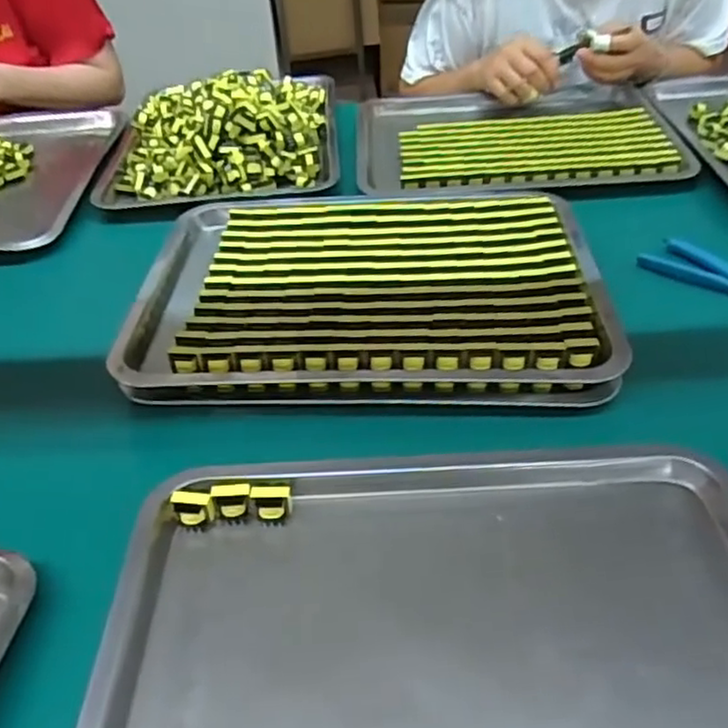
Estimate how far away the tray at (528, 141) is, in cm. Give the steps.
Opposite edges: (357, 158), (685, 143)
True span ≈ 42.8 cm
Apparent span = √((685 − 357)² + (158 − 143)²) = 328 px
Focal length ≈ 680 px
Depth = focal length × true span / apparent span = 680 × 42.8 / 328 = 88.7 cm
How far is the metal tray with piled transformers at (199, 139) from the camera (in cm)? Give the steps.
Opposite edges: (90, 194), (338, 171)
True span ≈ 33.1 cm
Apparent span = √((338 − 90)² + (194 − 171)²) = 249 px
Depth = focal length × true span / apparent span = 680 × 33.1 / 249 = 90.4 cm
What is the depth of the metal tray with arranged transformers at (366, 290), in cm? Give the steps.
Opposite edges: (112, 346), (631, 346)
True span ≈ 46.1 cm
Apparent span = 631 − 112 = 519 px
Depth = focal length × true span / apparent span = 680 × 46.1 / 519 = 60.4 cm
